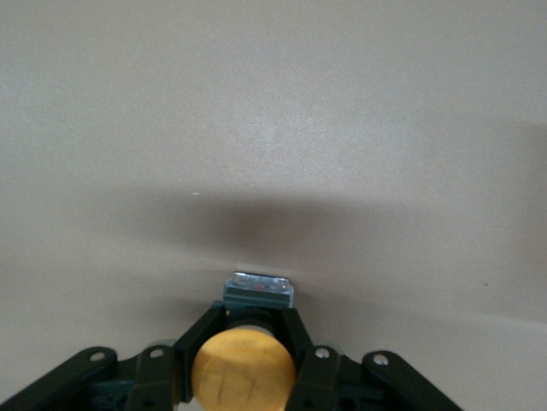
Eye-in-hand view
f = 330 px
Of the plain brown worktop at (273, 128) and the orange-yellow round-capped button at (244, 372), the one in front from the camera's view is the orange-yellow round-capped button.
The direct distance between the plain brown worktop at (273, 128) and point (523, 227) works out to 15 cm.
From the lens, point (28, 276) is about 20 cm away.
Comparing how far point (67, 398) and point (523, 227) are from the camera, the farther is point (523, 227).
